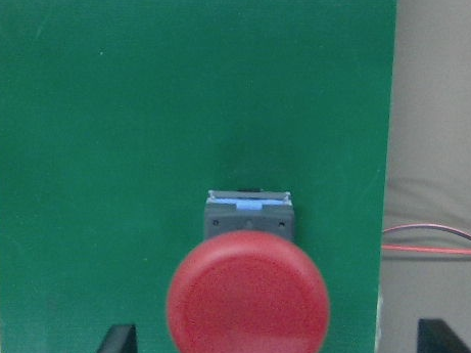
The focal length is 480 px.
In the wrist camera's image, what's the vertical gap between the red button and the gripper's pointing direction in centimeters? A rough figure will do.

Jog 2 centimeters up.

